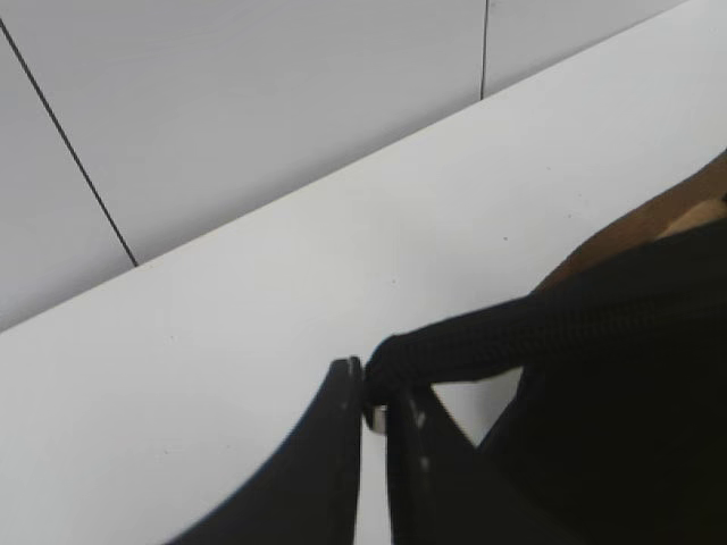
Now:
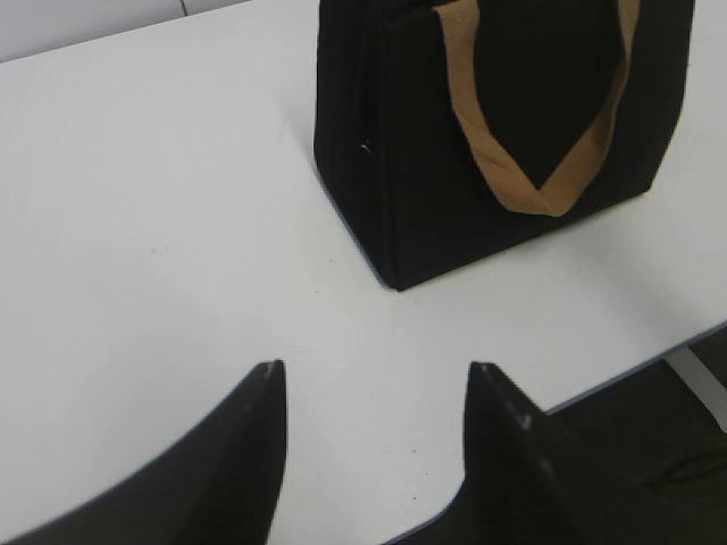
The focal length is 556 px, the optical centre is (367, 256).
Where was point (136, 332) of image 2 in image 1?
out of view
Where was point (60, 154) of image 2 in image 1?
out of view
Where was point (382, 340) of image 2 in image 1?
out of view
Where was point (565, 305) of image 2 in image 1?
out of view
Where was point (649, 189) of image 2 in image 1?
out of view
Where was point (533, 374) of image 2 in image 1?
out of view
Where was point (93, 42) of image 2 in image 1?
out of view
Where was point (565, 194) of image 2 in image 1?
out of view
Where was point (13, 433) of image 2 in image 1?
out of view
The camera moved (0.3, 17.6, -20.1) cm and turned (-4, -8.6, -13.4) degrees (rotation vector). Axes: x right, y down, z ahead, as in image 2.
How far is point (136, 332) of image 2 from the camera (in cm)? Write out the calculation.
Match in image 1: out of view, so can't triangulate
Depth ~ 42.0 cm
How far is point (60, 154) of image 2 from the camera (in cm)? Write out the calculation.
Match in image 1: out of view, so can't triangulate
Depth ~ 54.6 cm
